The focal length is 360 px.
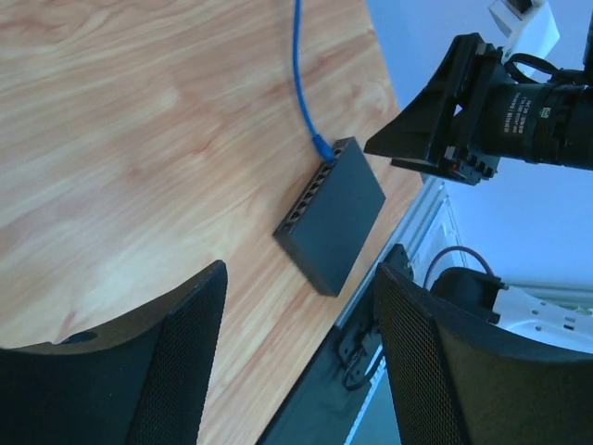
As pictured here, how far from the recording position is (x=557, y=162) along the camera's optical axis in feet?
0.859

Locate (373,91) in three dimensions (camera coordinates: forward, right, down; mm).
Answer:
(506, 100, -188)

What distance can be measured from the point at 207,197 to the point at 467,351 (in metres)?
0.265

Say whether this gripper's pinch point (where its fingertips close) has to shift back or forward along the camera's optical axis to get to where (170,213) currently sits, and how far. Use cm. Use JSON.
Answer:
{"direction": "forward", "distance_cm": 13.0}

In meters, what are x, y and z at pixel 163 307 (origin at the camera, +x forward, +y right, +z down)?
(0.097, -0.037, 0.022)

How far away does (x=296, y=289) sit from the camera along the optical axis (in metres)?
0.383

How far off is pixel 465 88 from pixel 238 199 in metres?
0.210

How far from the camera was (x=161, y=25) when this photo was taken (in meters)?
0.276

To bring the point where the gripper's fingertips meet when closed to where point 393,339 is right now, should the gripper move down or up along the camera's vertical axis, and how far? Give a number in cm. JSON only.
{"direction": "down", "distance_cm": 1.8}

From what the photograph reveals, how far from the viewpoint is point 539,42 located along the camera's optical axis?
0.302 m

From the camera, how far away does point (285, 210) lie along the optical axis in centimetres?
37.3

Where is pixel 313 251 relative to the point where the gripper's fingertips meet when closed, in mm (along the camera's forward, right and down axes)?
(216, 12, 6)

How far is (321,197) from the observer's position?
1.235 feet

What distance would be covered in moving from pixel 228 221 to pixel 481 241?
1.911 feet

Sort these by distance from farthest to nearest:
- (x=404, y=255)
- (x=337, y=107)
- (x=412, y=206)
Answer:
(x=412, y=206)
(x=404, y=255)
(x=337, y=107)

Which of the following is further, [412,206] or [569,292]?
[569,292]

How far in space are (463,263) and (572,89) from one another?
0.542 meters

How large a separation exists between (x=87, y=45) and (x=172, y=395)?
0.245 metres

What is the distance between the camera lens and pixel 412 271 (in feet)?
1.838

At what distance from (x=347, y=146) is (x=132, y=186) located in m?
0.242

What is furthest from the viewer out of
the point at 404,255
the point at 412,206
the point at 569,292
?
the point at 569,292

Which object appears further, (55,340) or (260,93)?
(260,93)

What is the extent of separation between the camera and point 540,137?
254mm

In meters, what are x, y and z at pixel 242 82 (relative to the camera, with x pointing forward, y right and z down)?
(0.334, -0.056, -0.133)

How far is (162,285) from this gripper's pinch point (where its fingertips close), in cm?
16.5

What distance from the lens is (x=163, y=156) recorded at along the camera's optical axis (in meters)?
0.276

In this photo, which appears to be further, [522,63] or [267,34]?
[267,34]
